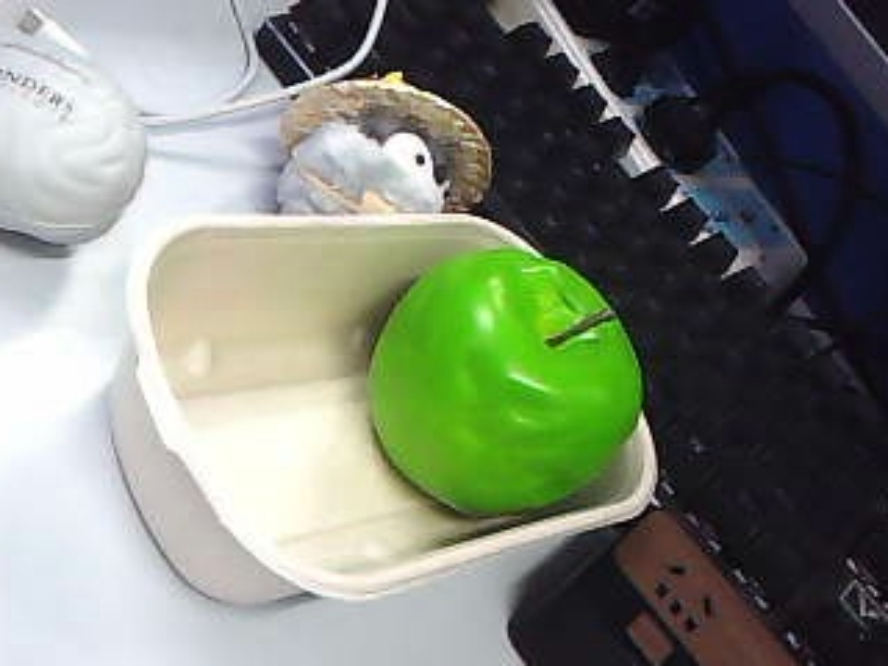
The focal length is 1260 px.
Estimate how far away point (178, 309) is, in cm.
36.5
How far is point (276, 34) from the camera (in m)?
0.49
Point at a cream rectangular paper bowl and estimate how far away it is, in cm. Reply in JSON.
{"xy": [270, 495], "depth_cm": 36.8}
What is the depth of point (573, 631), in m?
0.38
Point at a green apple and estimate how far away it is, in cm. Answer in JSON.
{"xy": [503, 362], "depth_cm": 36.4}
